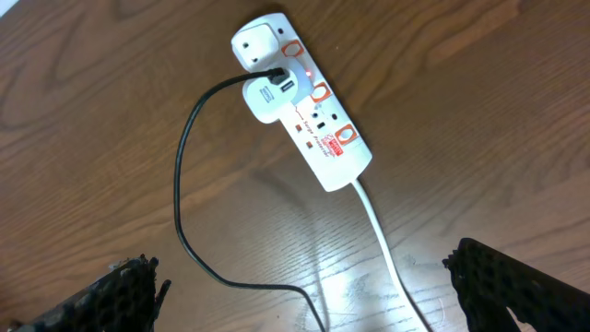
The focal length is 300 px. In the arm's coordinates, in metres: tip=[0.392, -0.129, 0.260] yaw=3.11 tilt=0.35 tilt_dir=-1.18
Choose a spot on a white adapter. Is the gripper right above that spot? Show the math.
White adapter: pixel (293, 100)
Spot straight below the gripper: (325, 171)
Error right in the picture ~ -0.031 m
Error up in the picture ~ 0.076 m
Picture right, in the arm's axes = (cos(yaw), sin(yaw)) = (cos(3.11), sin(3.11)) = (-1.000, 0.032)
Picture up, in the arm's axes = (-sin(yaw), cos(yaw)) = (-0.032, -1.000)
Move = error right * picture right + error up * picture up = -0.031 * (-1.000, 0.032) + 0.076 * (-0.032, -1.000) = (0.029, -0.077) m
New position = tip + move = (0.392, -0.129) + (0.029, -0.077) = (0.421, -0.206) m
Distance to move = sqrt(0.029**2 + (-0.077)**2) = 0.082 m
Lined up (within 0.02 m)? 0.082 >= 0.02, so no
